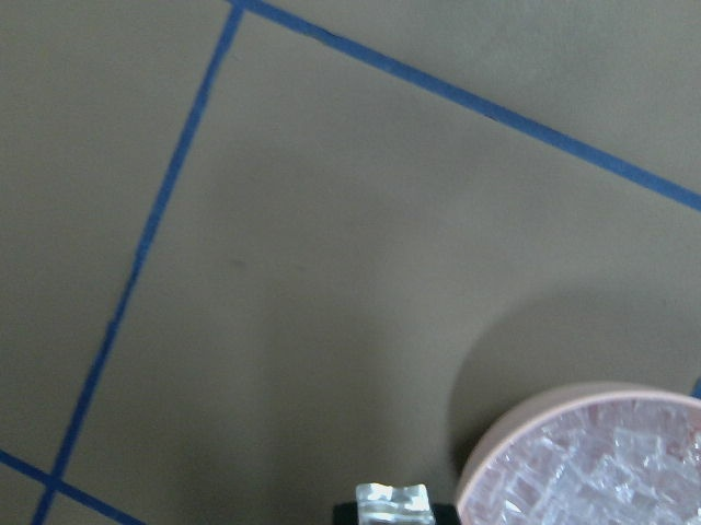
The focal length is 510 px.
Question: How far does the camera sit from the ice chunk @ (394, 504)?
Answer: About 6.0 in.

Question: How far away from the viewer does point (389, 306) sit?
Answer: Roughly 14.5 in.

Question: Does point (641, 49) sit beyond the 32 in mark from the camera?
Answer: no

